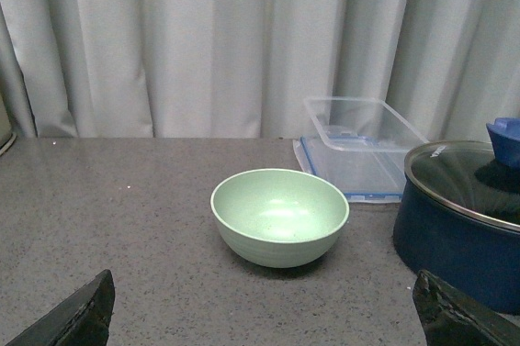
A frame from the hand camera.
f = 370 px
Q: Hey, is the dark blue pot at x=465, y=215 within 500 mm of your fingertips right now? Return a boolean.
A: true
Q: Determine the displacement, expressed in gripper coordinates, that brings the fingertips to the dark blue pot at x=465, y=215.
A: right 184 mm; down 89 mm; forward 171 mm
